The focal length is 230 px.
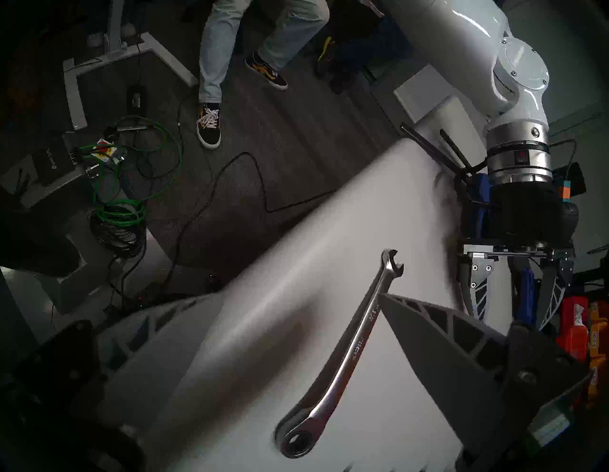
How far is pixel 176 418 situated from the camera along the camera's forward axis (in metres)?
0.09

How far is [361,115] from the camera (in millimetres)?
1764

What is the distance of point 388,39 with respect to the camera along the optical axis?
4.379 feet

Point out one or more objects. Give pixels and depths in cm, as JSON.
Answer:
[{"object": "chrome combination wrench", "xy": [349, 356], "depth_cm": 14.1}]

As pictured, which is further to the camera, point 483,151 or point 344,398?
point 483,151

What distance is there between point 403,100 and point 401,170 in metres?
2.14

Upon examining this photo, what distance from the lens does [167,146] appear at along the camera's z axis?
95.4 centimetres

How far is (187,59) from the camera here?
1.08 metres

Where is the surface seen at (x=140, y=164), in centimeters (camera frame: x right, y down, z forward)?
(-65.1, -28.2, 87.2)

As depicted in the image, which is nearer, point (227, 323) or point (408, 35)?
point (227, 323)

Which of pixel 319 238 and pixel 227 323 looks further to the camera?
pixel 319 238

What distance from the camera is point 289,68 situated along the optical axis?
1.46 metres

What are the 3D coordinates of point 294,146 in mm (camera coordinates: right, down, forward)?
(-34, -503, 1316)

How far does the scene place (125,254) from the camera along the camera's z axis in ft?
2.27

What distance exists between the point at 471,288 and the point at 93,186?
89.6 centimetres

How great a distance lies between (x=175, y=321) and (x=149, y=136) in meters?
1.13

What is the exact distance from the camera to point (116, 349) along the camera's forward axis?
0.06 meters

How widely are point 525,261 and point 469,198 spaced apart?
0.34m
